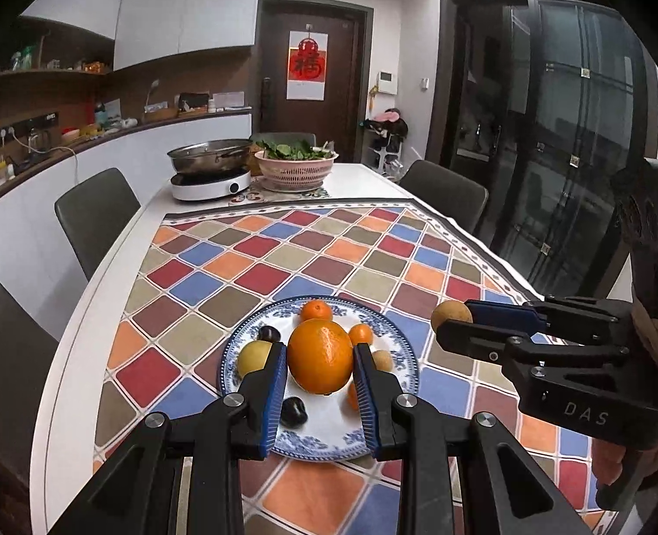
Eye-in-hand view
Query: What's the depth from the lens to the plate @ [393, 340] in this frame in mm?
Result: Approximately 308 millimetres
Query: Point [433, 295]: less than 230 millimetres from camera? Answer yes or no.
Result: No
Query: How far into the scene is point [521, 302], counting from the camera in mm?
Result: Approximately 409 millimetres
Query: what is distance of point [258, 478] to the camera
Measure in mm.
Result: Approximately 172 millimetres
